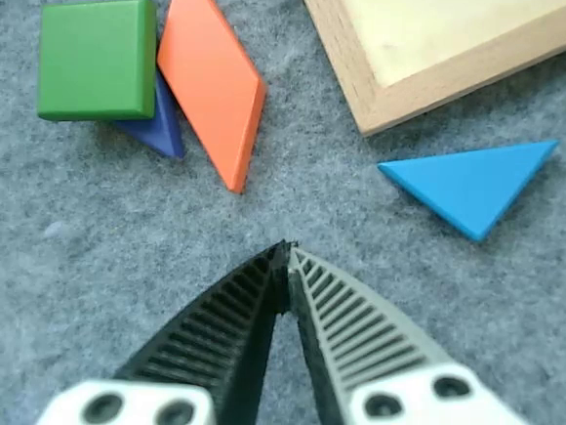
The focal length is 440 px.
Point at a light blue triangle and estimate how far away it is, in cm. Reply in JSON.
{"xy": [473, 186], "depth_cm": 11.2}
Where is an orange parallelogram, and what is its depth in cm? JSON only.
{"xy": [210, 73], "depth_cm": 12.9}
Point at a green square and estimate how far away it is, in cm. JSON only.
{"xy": [99, 59], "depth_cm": 12.7}
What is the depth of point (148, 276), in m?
0.138
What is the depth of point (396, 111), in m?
0.120
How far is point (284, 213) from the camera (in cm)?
13.0
